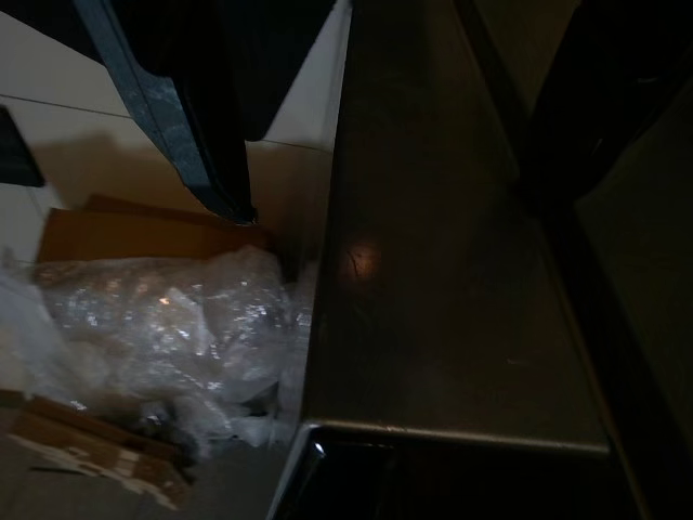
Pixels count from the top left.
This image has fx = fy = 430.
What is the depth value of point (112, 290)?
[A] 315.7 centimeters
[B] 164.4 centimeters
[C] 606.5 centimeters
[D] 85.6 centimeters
D

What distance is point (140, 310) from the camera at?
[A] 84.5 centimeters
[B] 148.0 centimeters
A

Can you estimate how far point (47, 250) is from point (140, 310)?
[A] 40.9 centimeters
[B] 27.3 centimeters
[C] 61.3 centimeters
B

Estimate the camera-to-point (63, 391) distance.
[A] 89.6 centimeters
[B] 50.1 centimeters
A

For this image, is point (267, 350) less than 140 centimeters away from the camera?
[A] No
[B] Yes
B

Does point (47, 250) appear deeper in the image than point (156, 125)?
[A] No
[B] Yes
B

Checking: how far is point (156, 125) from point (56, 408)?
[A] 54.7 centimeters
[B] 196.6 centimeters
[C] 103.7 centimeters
C

